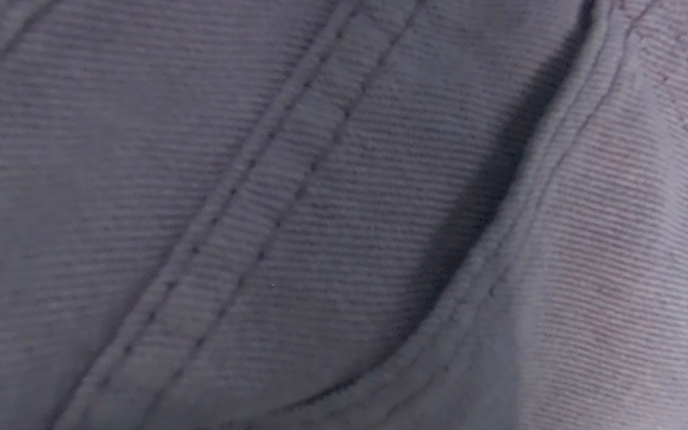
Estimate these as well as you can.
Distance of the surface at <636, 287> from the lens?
10.3 centimetres
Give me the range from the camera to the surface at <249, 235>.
8.4 centimetres
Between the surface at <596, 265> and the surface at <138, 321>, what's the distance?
8.3 centimetres
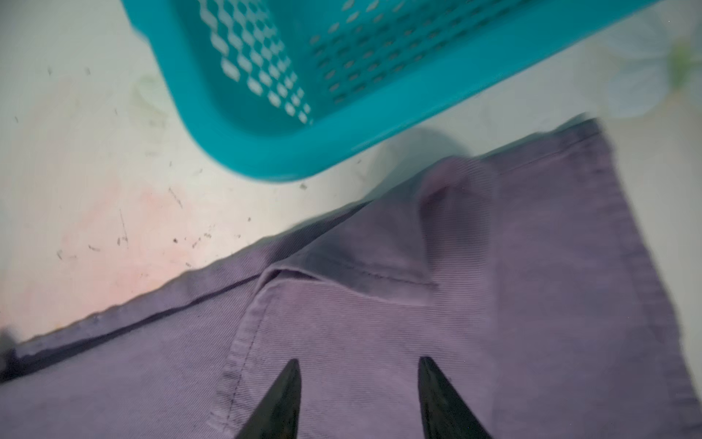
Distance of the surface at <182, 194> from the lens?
19.6 centimetres
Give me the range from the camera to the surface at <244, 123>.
9.0 centimetres
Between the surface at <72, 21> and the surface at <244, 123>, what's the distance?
26.0 centimetres
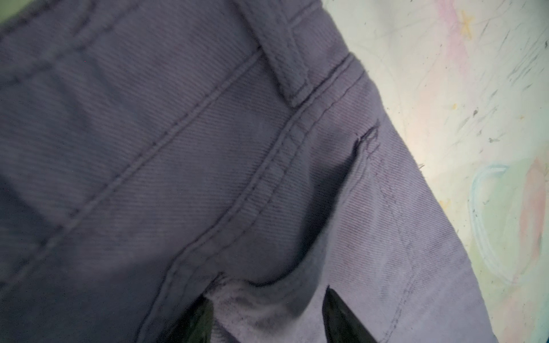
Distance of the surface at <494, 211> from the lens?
20.6 centimetres
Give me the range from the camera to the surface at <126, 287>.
7.3 centimetres
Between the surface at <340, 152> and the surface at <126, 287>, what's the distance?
10.8 centimetres
